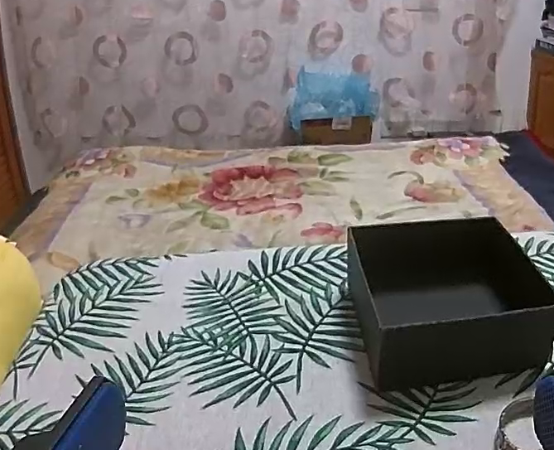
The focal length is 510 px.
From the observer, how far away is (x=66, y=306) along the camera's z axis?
1.394ft

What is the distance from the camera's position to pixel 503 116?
2241 mm

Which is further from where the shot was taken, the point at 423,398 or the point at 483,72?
the point at 483,72

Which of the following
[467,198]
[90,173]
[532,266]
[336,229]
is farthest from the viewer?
[90,173]

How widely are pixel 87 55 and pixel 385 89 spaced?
1.335 m

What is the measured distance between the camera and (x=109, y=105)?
2.162m

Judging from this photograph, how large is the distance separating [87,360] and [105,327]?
0.127ft

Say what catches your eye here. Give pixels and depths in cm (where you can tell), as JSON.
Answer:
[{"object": "leaf-print tablecloth", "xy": [208, 418], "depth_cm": 30.9}, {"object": "floral blanket", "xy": [282, 190], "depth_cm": 130.5}, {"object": "silver bangle", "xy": [516, 438]}]

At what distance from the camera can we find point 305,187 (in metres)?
1.311

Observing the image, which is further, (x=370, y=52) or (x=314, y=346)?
(x=370, y=52)

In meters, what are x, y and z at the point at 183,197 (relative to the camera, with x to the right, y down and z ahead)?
(-0.241, -0.070, 1.296)

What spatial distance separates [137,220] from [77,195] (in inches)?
8.90

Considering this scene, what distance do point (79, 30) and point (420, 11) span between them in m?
1.489

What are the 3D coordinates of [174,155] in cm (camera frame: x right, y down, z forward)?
(-31.3, -21.0, 151.8)

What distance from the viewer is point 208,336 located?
38.3 cm

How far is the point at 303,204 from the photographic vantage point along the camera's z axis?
1.242m

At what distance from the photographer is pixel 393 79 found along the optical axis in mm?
2167

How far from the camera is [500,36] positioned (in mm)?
2056
